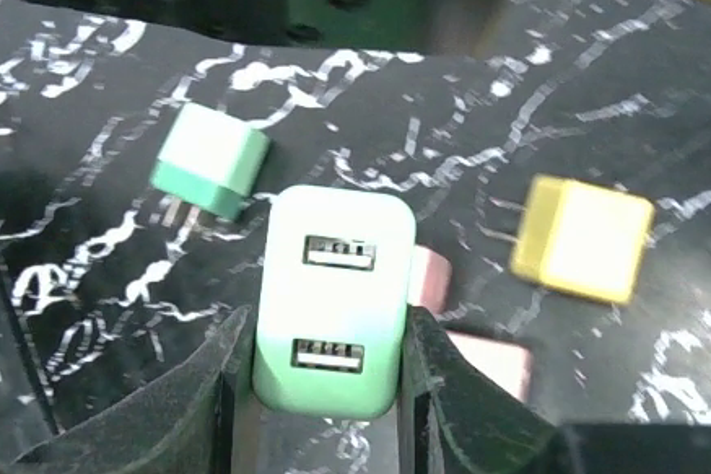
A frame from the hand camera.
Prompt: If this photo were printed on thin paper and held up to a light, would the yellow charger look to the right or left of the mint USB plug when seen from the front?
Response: Right

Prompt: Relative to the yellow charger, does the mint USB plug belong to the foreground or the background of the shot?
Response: The foreground

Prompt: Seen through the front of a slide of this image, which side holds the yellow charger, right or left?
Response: Right

